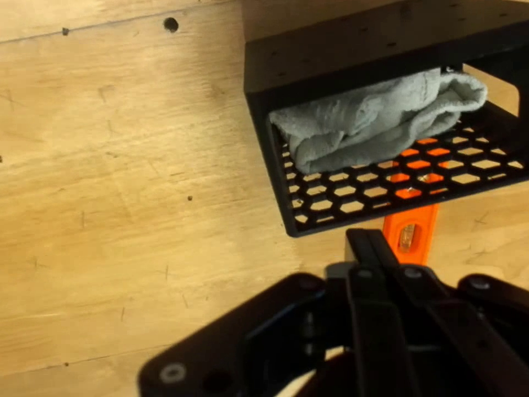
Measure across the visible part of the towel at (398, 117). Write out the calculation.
True size ~ 11.8 cm
Edges: (288, 146), (486, 94)
Size in pixels = sqrt((486 - 288)**2 + (146 - 94)**2) = 205 px
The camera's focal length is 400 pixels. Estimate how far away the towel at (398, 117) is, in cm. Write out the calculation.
Depth = focal length * true size / size in pixels = 400 * 11.8 / 205 = 23.0 cm
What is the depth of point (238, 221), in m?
0.357
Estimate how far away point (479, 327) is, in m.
0.094
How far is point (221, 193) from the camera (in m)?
0.341
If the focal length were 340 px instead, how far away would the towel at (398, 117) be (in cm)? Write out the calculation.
Depth = focal length * true size / size in pixels = 340 * 11.8 / 205 = 19.6 cm
